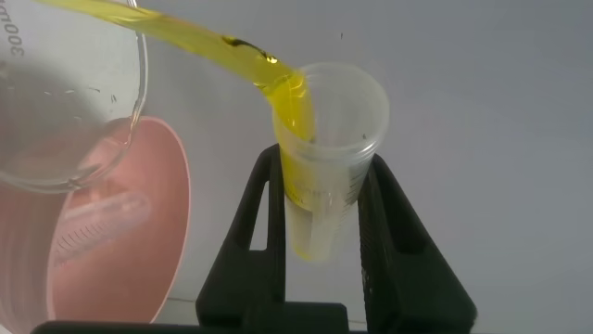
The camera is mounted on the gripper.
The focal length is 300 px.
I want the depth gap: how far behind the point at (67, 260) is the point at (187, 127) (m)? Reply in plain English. 0.092 meters more distance.
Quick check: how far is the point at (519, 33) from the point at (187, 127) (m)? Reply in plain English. roughly 0.317 meters
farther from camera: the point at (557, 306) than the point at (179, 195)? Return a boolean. True
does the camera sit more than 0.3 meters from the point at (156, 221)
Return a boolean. False
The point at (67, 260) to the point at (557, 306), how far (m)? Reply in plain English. roughly 0.504 meters
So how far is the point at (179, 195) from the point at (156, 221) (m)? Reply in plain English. That's roughly 0.030 meters.
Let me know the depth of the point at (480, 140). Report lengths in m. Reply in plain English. Close to 0.293 meters.
